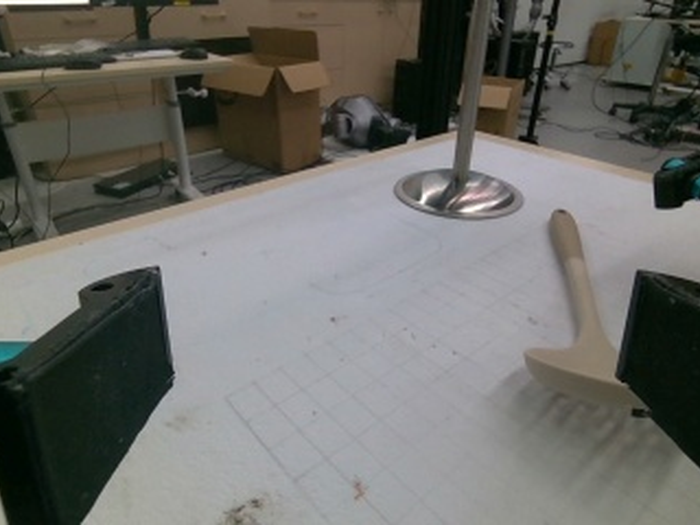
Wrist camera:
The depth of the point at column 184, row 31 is 2221 mm.
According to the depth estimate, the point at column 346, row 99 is 2550 mm from the camera.
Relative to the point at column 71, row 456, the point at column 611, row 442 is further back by 195 mm.
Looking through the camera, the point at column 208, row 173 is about 2321 mm away.
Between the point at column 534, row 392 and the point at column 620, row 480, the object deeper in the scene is the point at column 534, row 392.
